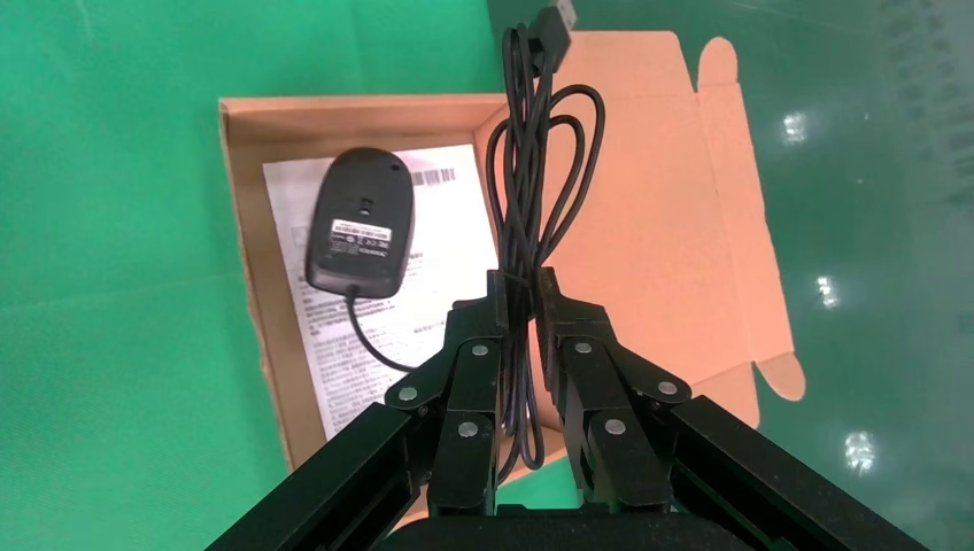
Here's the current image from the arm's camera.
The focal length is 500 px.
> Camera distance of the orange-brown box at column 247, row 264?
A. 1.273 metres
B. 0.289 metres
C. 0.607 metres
B
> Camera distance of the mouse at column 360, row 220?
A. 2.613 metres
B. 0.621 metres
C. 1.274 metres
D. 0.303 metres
D
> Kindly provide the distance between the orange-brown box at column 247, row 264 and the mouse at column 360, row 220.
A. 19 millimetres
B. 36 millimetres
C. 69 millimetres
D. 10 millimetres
C
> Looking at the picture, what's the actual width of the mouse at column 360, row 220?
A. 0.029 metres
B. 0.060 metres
B
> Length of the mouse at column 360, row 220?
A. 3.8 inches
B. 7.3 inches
A
